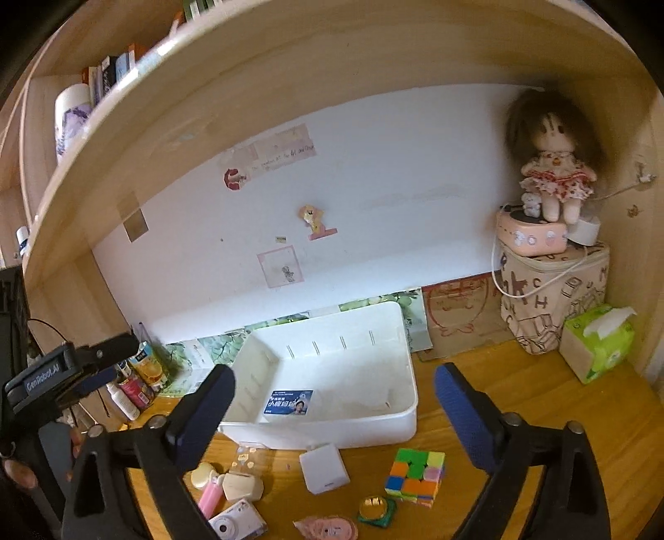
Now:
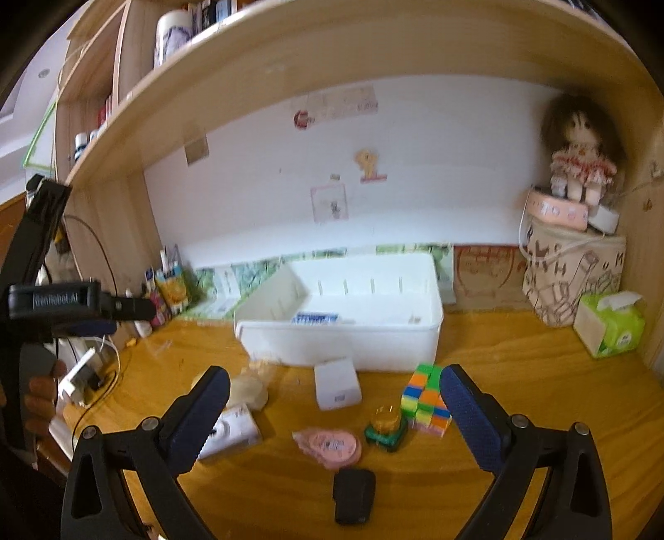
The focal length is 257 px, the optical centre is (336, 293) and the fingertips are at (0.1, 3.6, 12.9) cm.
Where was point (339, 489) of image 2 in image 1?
out of view
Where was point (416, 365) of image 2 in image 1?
[397, 444]
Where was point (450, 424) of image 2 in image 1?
[438, 493]
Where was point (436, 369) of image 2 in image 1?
[416, 454]
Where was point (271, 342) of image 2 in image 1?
[252, 435]
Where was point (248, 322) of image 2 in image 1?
[227, 423]
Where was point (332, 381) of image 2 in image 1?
[319, 476]
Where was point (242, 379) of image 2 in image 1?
[235, 473]
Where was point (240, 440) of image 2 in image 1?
[249, 533]
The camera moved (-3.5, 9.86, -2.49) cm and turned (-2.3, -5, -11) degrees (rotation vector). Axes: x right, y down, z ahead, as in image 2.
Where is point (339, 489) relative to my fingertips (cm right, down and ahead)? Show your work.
Same point in image 1: out of view, so can't triangulate
Estimated depth ~ 18.3 cm
Right of the camera ~ 0.3 cm
Down from the camera ~ 17.7 cm
From the fingertips = (right, down, depth) - fingertips = (0.3, 17.7, 18.3) - (0.1, 3.6, 12.9) = (0.2, 14.1, 5.4) cm
Would the fingertips close on that exact spot? no
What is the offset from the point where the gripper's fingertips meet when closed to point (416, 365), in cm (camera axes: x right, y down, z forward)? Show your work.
Same point in image 1: (397, 444)
Lens distortion: too large to triangulate
Estimated depth ~ 31.6 cm
Right of the camera ~ 10.5 cm
Down from the camera ~ 9.4 cm
From the fingertips = (right, down, depth) - fingertips = (10.5, 9.4, 31.6) - (0.1, 3.6, 12.9) = (10.4, 5.8, 18.7) cm
Would the fingertips close on that exact spot? no
